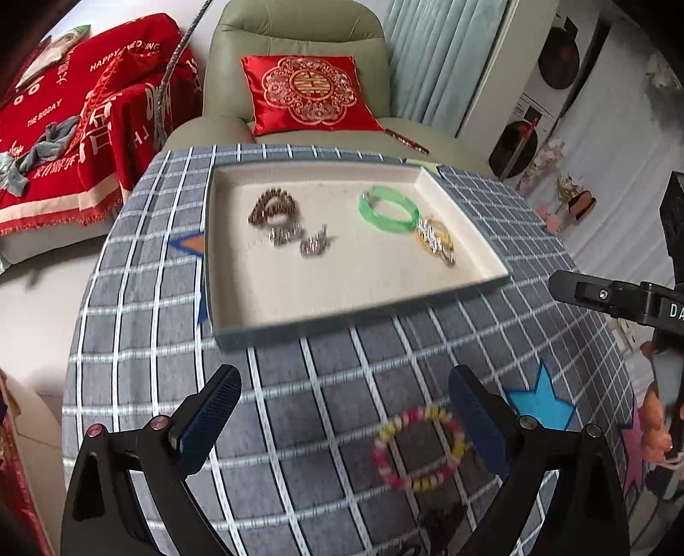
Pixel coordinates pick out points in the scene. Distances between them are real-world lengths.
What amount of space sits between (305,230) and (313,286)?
0.222 ft

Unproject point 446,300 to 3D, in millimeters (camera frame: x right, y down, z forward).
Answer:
(92, 7, 228)

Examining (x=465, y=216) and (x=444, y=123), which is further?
(x=444, y=123)

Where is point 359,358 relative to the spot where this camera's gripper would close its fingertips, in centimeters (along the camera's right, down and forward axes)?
(1.1, 1.4, 6.2)

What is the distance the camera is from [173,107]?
27.90 inches

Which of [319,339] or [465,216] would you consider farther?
[465,216]

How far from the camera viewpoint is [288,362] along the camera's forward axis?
178 mm

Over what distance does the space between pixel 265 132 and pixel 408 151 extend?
1.358ft

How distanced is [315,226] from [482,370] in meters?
0.212

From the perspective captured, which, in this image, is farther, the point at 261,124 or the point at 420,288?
the point at 261,124

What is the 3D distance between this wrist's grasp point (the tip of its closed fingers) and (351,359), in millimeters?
61

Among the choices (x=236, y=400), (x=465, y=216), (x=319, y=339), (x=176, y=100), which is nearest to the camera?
(x=236, y=400)

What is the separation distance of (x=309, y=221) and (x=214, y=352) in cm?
15.8

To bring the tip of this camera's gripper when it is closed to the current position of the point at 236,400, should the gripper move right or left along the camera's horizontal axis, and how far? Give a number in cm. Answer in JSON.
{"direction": "left", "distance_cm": 4.7}

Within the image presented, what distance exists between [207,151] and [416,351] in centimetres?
39.3

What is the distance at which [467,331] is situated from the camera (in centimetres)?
22.9

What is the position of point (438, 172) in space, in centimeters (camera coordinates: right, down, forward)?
(17.6, -22.6, 43.8)

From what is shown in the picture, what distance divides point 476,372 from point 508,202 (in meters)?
0.428

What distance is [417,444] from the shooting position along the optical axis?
160 mm

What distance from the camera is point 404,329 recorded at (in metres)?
0.215

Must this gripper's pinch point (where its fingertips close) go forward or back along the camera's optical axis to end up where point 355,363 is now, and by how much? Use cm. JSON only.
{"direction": "forward", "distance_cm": 5.8}

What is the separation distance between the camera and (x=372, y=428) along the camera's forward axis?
6.37 inches

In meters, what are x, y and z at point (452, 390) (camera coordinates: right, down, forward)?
(0.047, 0.043, 0.103)

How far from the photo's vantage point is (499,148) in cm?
128.0

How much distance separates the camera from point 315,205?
0.920 ft

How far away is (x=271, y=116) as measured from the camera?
61.4 cm

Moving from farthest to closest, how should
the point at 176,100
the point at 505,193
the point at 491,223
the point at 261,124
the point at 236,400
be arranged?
the point at 176,100 → the point at 261,124 → the point at 505,193 → the point at 491,223 → the point at 236,400
